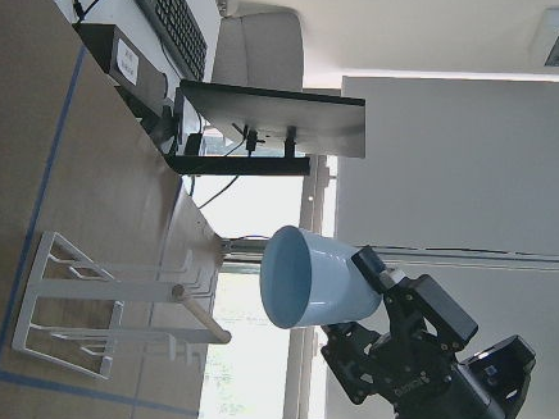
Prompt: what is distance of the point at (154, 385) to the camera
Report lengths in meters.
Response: 1.061 meters

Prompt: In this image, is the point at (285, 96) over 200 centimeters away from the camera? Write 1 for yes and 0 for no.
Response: 0

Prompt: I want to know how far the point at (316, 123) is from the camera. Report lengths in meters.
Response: 1.112 meters

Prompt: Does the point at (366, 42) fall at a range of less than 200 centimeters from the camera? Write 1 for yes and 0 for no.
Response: 0

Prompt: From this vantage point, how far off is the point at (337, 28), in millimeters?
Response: 2615 millimeters

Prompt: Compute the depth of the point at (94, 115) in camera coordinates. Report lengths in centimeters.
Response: 79.1 centimeters

